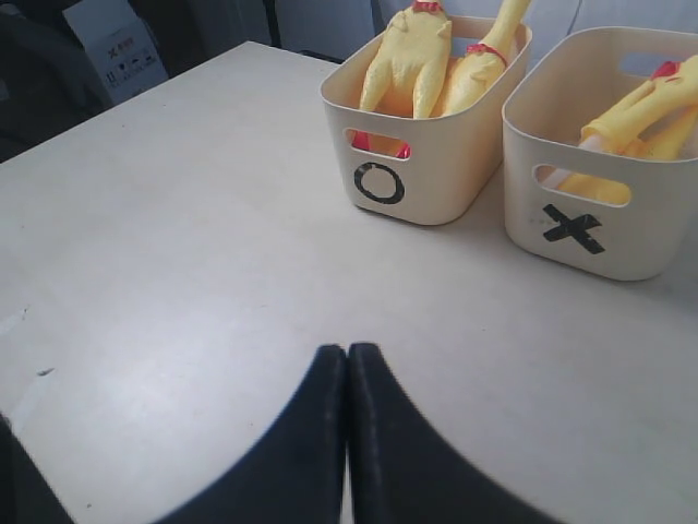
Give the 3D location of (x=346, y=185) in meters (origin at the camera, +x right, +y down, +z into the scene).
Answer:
(-0.001, -0.063, 0.614)

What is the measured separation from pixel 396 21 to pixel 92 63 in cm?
125.1

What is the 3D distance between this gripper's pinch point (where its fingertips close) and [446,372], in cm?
36.0

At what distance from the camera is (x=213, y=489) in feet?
0.219

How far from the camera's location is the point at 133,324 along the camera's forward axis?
0.558 meters

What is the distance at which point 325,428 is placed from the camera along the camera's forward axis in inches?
3.23

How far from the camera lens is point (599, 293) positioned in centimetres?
50.1

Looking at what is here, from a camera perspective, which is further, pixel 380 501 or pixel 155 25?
pixel 155 25

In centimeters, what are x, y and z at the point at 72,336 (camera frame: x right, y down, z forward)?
(-28.3, 10.0, 55.9)

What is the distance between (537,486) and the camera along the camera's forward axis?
38.2cm

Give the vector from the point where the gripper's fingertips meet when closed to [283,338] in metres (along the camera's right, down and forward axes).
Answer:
(-0.061, 0.063, 0.395)

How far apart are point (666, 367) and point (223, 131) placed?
0.665m

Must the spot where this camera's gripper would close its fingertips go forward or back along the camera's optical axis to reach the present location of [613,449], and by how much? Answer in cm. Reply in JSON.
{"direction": "forward", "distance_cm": 27.4}

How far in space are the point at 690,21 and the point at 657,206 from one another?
1.296 ft

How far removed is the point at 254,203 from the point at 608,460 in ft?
1.551

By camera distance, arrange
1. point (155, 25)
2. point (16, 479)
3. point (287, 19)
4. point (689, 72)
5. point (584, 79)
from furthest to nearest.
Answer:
1. point (155, 25)
2. point (287, 19)
3. point (584, 79)
4. point (689, 72)
5. point (16, 479)

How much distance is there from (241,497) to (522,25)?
0.662 m

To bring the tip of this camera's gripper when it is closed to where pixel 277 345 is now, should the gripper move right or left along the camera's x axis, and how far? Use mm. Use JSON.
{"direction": "left", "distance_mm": 66}

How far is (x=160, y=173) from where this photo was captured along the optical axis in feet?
2.544

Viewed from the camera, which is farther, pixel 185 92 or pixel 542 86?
pixel 185 92

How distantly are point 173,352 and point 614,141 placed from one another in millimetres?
464

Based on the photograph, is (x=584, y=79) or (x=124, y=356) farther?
(x=584, y=79)

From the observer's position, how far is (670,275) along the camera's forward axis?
1.652ft

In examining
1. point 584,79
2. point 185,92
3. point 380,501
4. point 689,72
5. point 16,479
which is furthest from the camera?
point 185,92

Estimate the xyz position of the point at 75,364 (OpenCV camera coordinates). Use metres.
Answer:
(-0.266, 0.121, 0.531)

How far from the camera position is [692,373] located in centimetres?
42.8

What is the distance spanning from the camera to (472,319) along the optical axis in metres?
0.498
